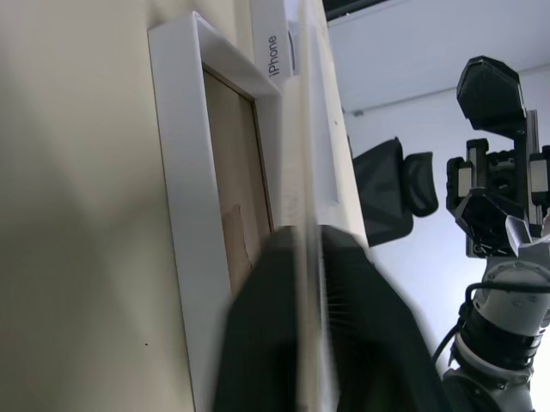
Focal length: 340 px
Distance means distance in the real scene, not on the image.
d(the spot at pixel [245, 175], the spot at pixel [85, 56]): 10.7 cm
3D dist the spot at pixel [19, 105] to the spot at pixel [62, 142]: 1.3 cm
the spot at pixel [12, 171]–the spot at pixel [179, 169] distance: 5.4 cm
sensor-to-spot at pixel [19, 105] distance: 7.9 cm
distant one of the spot at pixel [62, 142], the spot at pixel [187, 52]: The spot at pixel [187, 52]
the spot at pixel [179, 169] distance from viewpoint: 12.3 cm
nearest pick (the spot at pixel [245, 175], the spot at pixel [85, 56]): The spot at pixel [85, 56]
the spot at pixel [12, 171] camera range: 7.5 cm
